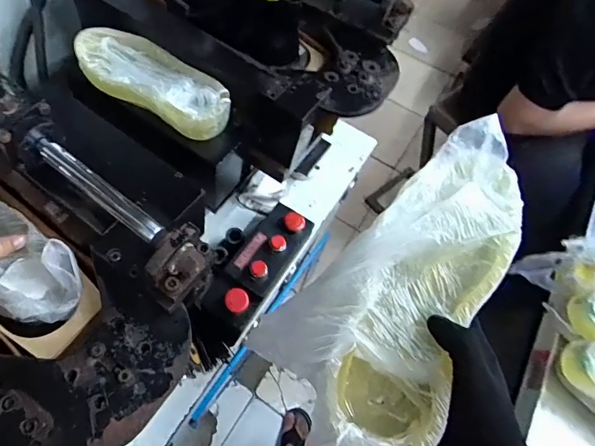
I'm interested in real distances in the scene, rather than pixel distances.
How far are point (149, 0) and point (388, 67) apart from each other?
1.493 ft

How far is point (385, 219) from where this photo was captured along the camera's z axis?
0.413 meters

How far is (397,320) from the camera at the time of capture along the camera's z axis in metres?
0.400

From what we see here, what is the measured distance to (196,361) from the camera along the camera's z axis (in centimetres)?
68.2

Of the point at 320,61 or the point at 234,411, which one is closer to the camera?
the point at 320,61

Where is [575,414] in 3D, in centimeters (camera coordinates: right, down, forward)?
(49.7, 34.8, 86.3)

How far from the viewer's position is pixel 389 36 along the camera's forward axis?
0.698 metres

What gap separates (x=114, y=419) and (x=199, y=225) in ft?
1.073

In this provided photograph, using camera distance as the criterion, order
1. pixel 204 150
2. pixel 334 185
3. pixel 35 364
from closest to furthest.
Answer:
pixel 35 364
pixel 204 150
pixel 334 185

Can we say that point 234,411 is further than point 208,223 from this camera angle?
Yes

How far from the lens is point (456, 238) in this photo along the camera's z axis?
392mm

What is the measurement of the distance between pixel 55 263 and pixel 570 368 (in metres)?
0.854

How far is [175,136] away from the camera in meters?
0.637

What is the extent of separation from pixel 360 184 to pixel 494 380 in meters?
1.487

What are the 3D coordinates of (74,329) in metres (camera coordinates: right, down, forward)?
(-0.255, 0.122, 0.429)

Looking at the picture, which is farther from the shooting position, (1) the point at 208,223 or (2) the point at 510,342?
(2) the point at 510,342

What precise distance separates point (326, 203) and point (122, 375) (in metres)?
0.670

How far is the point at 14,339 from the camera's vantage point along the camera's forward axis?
41.5cm

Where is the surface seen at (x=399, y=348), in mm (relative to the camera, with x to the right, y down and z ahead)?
(86, 111, 386)

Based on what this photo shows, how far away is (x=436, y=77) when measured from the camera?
2.416 metres

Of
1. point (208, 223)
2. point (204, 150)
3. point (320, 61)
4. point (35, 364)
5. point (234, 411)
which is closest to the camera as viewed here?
point (35, 364)

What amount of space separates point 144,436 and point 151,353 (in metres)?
0.287

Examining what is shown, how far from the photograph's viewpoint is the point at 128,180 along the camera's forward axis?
22.41 inches
